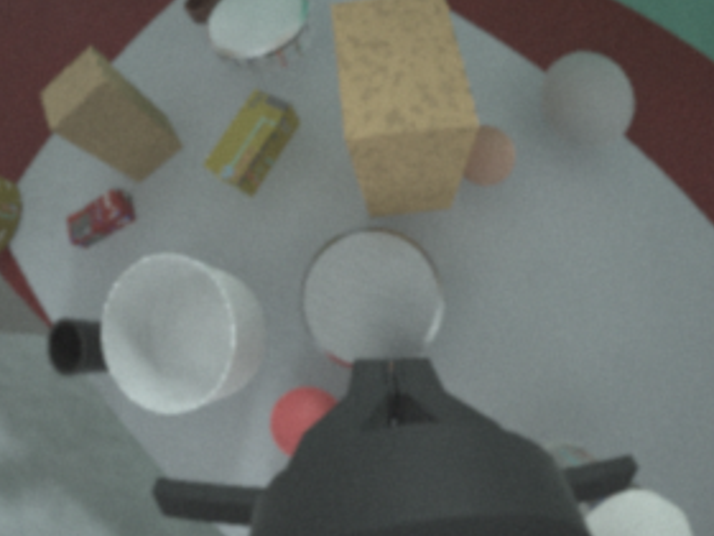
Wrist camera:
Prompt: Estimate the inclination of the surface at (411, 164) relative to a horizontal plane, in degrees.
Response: 90°

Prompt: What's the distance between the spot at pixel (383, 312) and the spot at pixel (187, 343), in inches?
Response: 5.7 inches

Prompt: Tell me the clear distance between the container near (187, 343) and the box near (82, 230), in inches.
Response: 2.5 inches

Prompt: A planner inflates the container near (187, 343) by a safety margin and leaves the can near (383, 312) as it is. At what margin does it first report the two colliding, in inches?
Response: 1.3 inches

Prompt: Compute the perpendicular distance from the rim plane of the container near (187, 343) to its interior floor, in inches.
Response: 2.2 inches

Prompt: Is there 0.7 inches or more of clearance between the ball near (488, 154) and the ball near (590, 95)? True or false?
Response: true

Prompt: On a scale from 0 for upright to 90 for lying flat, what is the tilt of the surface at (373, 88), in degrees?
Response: 90°

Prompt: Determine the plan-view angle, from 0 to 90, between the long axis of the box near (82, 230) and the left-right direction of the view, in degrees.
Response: 22°

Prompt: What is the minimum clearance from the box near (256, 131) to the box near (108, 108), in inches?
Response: 1.8 inches

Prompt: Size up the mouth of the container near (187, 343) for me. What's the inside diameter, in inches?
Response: 3.6 inches

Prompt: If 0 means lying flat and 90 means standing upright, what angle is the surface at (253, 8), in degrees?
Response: 0°

